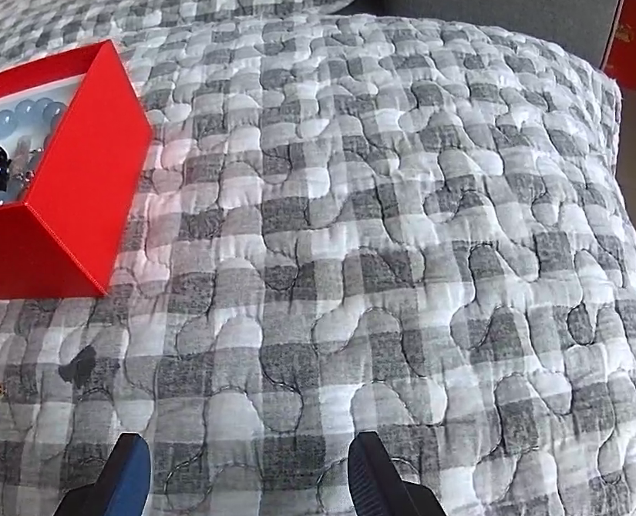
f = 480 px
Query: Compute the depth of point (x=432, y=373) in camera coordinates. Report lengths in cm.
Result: 14.5 cm
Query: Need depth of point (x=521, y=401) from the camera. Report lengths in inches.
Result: 5.4 in
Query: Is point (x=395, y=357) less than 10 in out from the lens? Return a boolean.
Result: True
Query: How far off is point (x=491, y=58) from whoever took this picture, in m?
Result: 0.240 m
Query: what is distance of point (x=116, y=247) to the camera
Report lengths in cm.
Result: 17.9 cm
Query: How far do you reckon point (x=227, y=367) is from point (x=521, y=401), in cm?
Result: 9.7 cm
